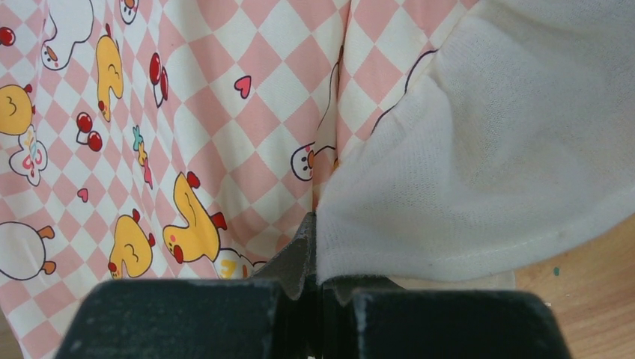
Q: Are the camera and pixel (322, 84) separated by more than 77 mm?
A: Yes
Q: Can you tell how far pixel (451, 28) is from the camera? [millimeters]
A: 123
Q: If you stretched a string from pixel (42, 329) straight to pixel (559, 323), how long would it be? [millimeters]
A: 349
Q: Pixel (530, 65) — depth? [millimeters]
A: 124
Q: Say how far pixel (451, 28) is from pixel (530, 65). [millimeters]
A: 34
